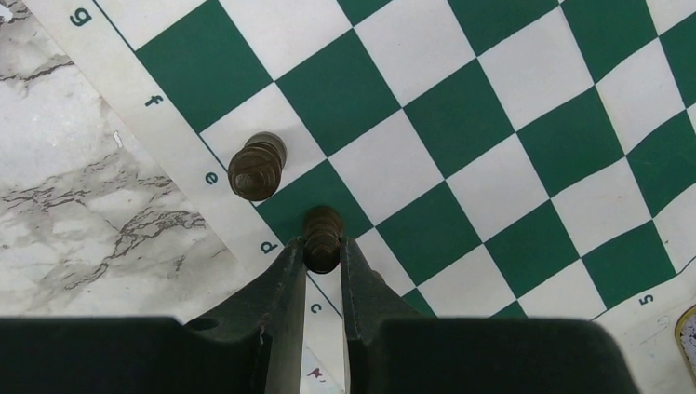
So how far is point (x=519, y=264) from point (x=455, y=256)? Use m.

approximately 0.033 meters

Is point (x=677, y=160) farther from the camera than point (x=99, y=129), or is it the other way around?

point (x=677, y=160)

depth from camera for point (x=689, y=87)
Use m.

approximately 0.181 meters

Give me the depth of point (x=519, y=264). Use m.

approximately 0.194 meters

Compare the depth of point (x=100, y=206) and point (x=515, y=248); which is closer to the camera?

point (x=100, y=206)

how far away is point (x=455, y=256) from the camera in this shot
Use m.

approximately 0.188 meters

